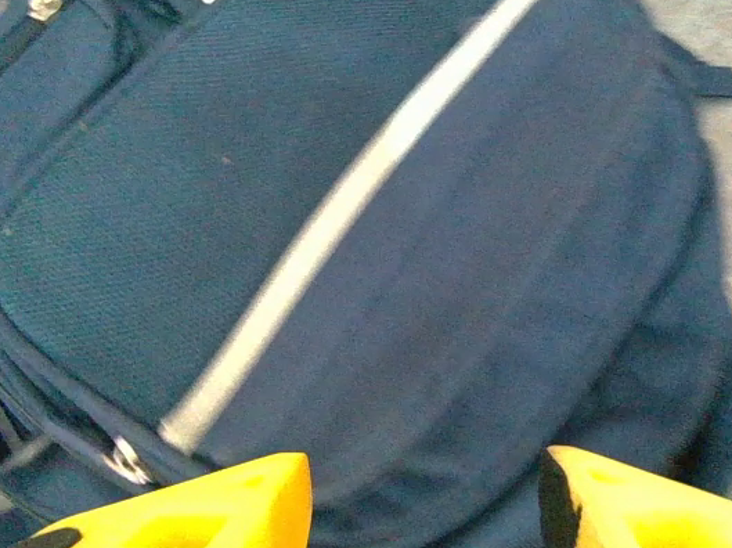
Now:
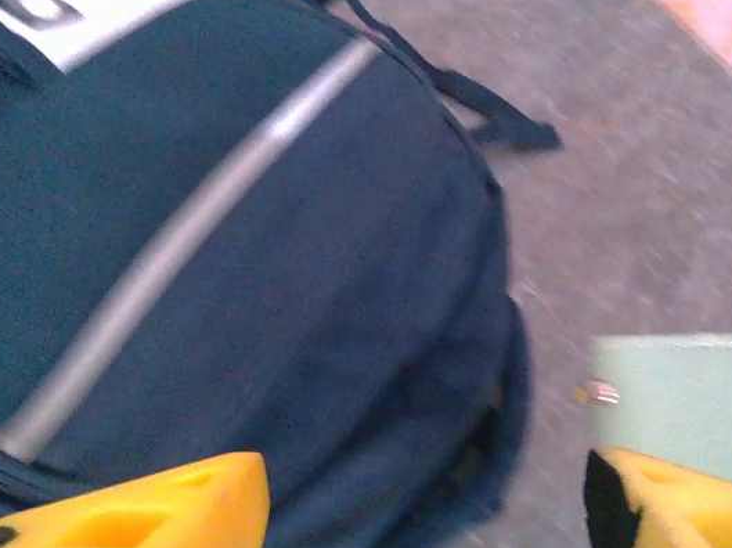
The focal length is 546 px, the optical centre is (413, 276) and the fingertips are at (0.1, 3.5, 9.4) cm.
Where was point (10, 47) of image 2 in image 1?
out of view
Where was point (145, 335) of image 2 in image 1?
[309, 319]
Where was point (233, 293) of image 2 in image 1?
[408, 271]
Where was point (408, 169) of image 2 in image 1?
[611, 112]
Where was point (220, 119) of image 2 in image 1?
[385, 56]
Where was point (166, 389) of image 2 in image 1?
[339, 378]
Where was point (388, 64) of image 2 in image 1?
out of view
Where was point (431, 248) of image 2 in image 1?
[641, 211]
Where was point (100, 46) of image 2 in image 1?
out of view
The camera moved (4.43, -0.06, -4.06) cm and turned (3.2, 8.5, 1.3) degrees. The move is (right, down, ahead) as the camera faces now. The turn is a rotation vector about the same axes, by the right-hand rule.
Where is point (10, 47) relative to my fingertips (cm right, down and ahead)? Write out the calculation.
Match in image 1: out of view, so can't triangulate
Depth ≈ 23.9 cm
Right of the camera ≈ -17.9 cm
Down from the camera ≈ -10.1 cm
Offset = (right, down, depth) - fingertips = (-17.9, -10.1, 23.9) - (0.1, 3.5, 9.4) = (-18.0, -13.6, 14.5) cm
Between the fingers? no
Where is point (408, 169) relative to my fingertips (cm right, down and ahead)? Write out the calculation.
Match in image 1: (611, 112)
Lens distortion: small
Corrected for the turn = (611, 112) rotated by (-3.2, -8.5, -1.3) degrees = (518, 147)
Disparity in x = 518 - 408 = 110 px
Pixels from centre = 518 - 413 = 105 px
Depth = (focal length · move right - pixels from centre · move ahead) / disparity = (546 · 4.43 - 105 · (-4.06)) / 110 = (2418.78 - (-426.3)) / 110 = 2845.08 / 110 = 25.9 cm
Right of the camera = (x - centre x) · depth / focal length = (408 - 413) · 25.9 / 546 = -0.2 cm
Down from the camera = (y - centre y) · depth / focal length = (169 - 276) · 25.9 / 546 = -5.1 cm
Offset = (right, down, depth) - fingertips = (-0.2, -5.1, 25.9) - (0.1, 3.5, 9.4) = (-0.3, -8.6, 16.5) cm
Between the fingers? no
